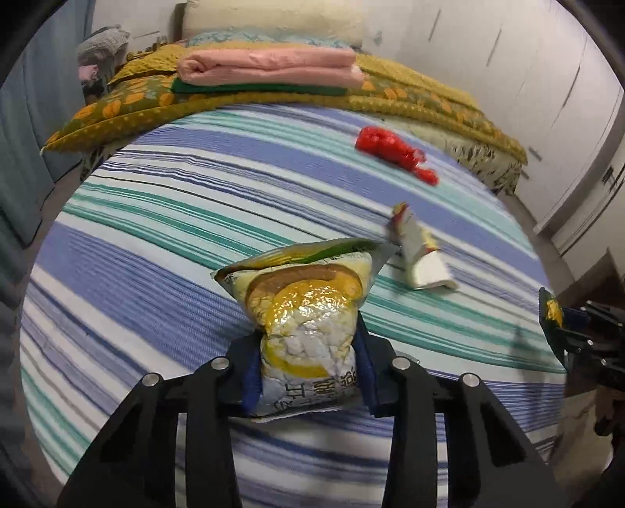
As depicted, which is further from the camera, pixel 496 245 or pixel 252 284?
pixel 496 245

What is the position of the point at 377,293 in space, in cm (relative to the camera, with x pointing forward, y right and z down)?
(17.2, 4.9, 2.4)

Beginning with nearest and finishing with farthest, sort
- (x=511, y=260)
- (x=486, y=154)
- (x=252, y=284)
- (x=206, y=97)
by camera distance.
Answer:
(x=252, y=284) < (x=511, y=260) < (x=206, y=97) < (x=486, y=154)

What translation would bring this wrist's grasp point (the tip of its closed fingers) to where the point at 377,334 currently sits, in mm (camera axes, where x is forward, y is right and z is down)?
(24, 45, 15)

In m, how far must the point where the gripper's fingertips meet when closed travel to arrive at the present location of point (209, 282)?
0.075

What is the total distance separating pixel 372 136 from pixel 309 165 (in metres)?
0.109

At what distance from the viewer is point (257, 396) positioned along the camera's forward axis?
7.5 centimetres

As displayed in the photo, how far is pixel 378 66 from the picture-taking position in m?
0.737

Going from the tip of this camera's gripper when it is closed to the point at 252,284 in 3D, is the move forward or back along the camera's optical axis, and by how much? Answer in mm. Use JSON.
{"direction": "back", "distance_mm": 30}

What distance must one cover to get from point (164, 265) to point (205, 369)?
0.110m

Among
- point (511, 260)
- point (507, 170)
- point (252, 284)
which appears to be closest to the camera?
point (252, 284)

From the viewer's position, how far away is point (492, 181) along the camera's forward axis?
85.7 cm

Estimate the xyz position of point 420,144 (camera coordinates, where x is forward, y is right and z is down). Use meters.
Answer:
(0.376, 0.202, -0.219)

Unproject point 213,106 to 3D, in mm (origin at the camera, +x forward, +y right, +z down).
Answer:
(309, -163, -254)

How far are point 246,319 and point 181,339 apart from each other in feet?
0.145

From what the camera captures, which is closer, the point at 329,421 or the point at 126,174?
the point at 329,421

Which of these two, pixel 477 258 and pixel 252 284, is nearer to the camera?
pixel 252 284

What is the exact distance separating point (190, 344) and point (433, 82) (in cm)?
145.0

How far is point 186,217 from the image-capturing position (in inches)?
7.06

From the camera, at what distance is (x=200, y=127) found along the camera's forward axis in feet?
0.896

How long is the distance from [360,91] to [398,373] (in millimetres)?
542

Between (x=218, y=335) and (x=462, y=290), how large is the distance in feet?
0.676

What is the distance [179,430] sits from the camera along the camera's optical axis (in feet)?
0.306

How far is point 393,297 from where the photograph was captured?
17.3 cm

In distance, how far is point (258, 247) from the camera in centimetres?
17.6

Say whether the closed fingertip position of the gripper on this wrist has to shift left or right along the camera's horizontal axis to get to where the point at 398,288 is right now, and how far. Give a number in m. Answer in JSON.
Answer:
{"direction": "right", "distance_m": 0.068}

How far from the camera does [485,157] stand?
26.93 inches
